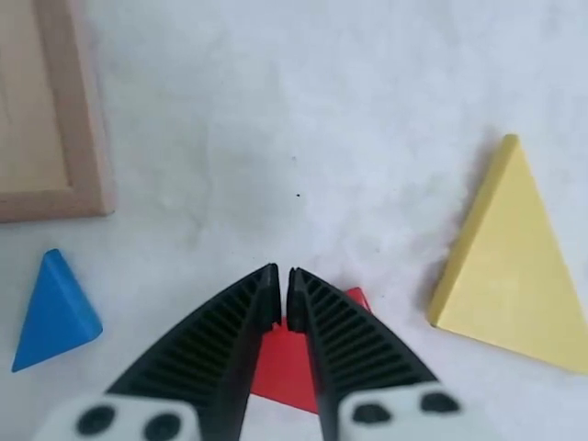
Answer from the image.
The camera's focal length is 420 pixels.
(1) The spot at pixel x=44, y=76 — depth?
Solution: 13.5 centimeters
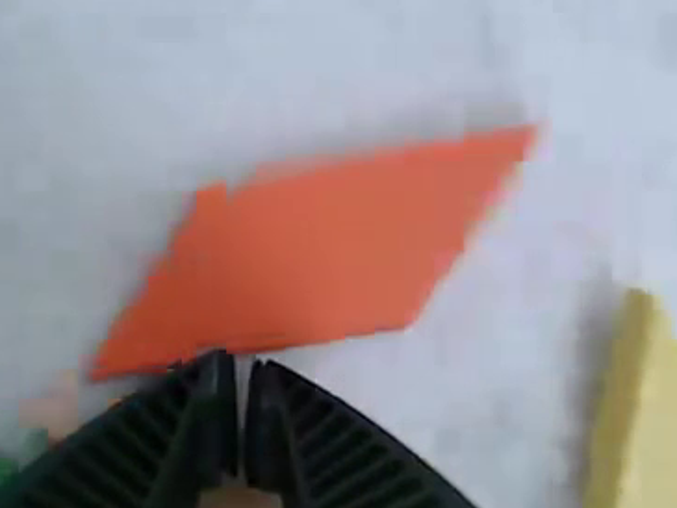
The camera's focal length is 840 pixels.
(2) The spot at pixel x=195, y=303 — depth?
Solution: 13.0 centimeters
